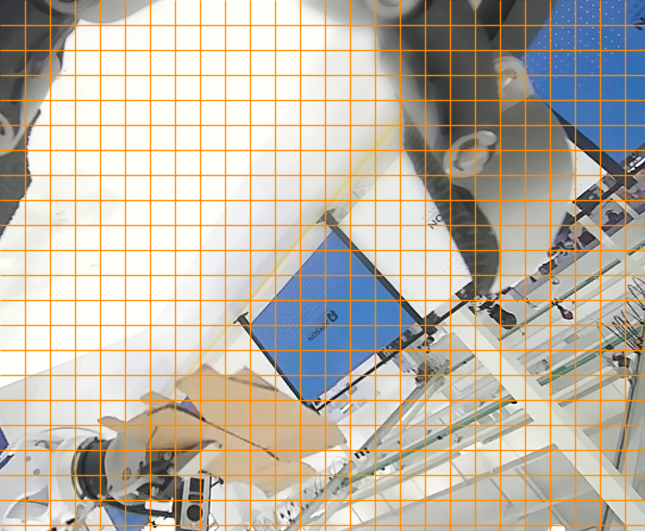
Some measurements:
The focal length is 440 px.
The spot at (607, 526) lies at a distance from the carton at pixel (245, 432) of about 4.5 m.
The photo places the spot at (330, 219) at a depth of 3.6 m.
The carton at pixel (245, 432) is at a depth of 0.4 m.
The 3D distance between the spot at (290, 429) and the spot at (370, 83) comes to 2.3 m.
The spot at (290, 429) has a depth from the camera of 0.4 m.
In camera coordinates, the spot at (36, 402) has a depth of 2.5 m.
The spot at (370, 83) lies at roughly 2.4 m from the camera.
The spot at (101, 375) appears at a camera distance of 3.0 m.
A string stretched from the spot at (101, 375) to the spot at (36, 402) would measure 0.5 m.
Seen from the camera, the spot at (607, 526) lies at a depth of 3.7 m.
